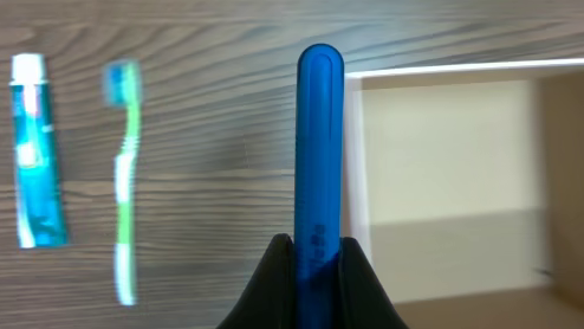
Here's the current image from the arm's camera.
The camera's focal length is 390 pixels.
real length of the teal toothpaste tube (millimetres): 148
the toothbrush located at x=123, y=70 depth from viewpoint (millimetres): 306
